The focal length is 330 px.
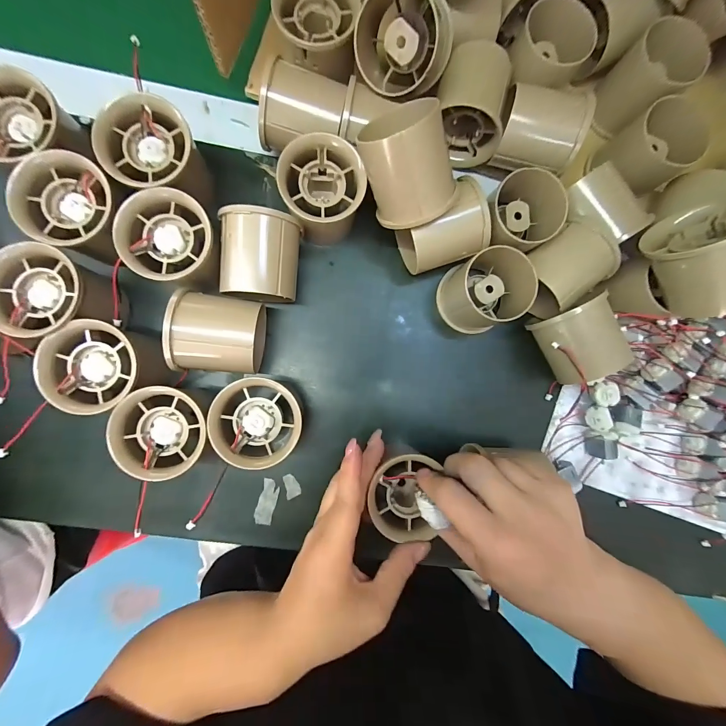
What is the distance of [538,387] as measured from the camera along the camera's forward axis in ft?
0.90

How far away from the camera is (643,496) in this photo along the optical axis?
11.14 inches

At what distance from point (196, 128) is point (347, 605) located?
336 mm

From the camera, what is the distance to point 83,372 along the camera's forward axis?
20.6cm

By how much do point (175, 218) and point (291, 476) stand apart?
19.5cm

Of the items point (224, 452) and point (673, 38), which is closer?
point (224, 452)

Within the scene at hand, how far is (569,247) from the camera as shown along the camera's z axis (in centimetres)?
22.3

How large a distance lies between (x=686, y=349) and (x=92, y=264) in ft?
1.40

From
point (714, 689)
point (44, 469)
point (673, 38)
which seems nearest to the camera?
point (714, 689)

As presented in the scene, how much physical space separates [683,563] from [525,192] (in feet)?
1.10

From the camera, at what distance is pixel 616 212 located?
0.23 meters

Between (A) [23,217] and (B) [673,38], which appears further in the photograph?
(B) [673,38]

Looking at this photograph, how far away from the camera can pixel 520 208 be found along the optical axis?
0.780 ft

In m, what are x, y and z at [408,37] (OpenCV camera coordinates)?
(0.028, -0.198, 0.204)

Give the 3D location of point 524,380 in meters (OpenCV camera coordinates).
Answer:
(0.135, 0.015, 0.279)

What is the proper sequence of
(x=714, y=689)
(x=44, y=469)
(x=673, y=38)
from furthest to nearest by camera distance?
(x=44, y=469), (x=673, y=38), (x=714, y=689)

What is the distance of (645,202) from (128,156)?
0.38 metres

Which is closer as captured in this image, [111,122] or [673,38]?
[111,122]

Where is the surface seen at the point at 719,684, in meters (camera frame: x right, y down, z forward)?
(0.202, 0.182, 0.189)

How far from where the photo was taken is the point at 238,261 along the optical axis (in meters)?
0.21

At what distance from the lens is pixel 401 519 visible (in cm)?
21.9

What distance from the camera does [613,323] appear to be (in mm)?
227

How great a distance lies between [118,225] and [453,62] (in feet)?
0.80
